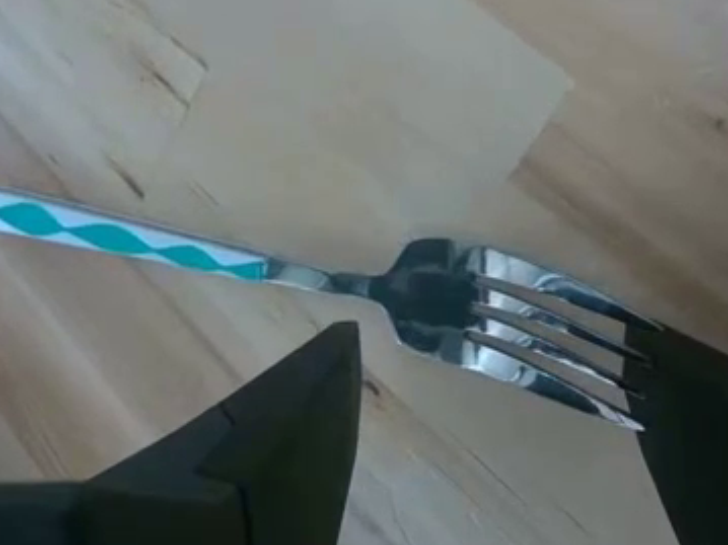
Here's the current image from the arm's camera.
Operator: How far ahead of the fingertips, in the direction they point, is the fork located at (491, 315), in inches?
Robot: About 0.4in along the axis.
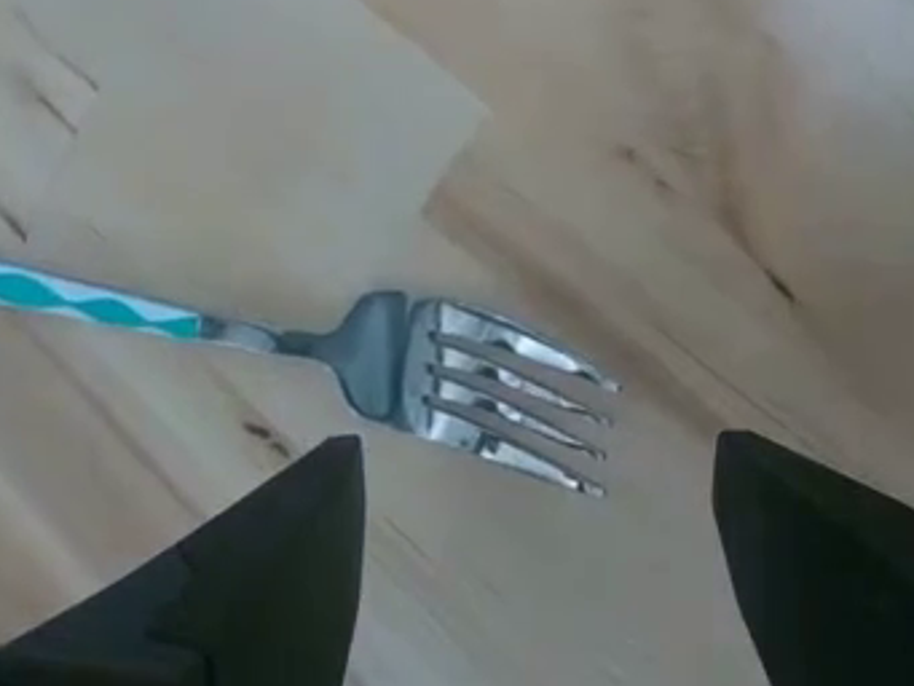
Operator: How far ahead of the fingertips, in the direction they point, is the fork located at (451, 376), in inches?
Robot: About 1.3in along the axis.
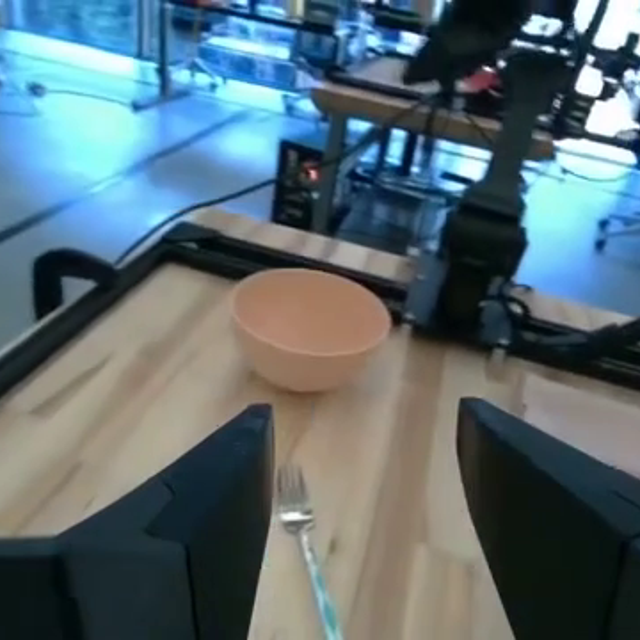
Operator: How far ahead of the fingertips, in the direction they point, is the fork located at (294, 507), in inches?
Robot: About 10.4in along the axis.
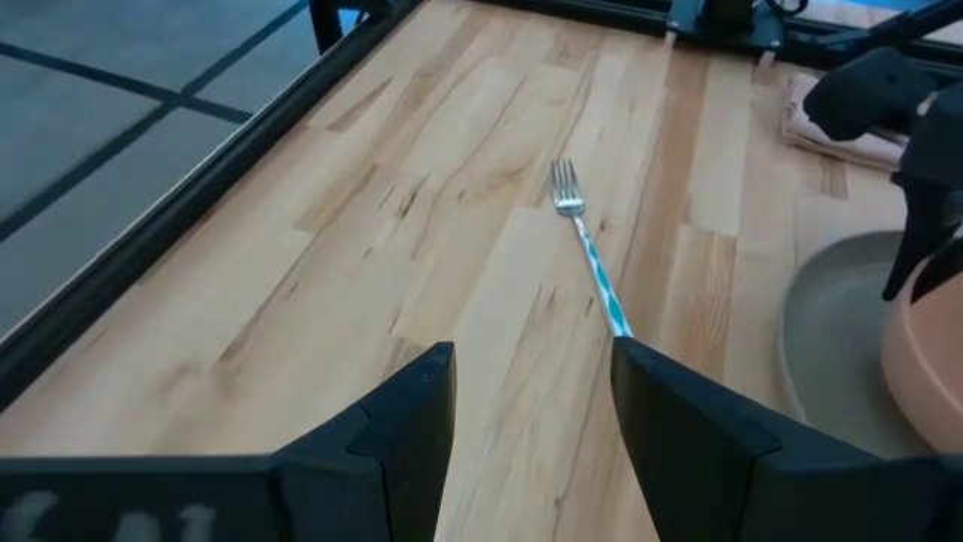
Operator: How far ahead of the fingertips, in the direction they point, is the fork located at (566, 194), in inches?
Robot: About 12.2in along the axis.
